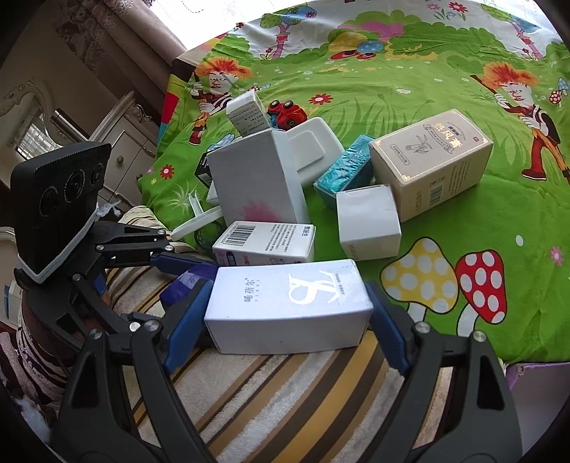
Measured from the camera, the closer of point (x=404, y=101) and point (x=438, y=276) is point (x=438, y=276).
Behind point (x=268, y=364), at a greater camera distance, sits point (x=366, y=244), by 36 mm.
The depth of point (x=414, y=66) is 253 mm.
Along the camera's viewing axis, point (x=423, y=159) is 125 mm out.
Seen from the camera, point (x=171, y=102) lies at a depth of 375 mm.
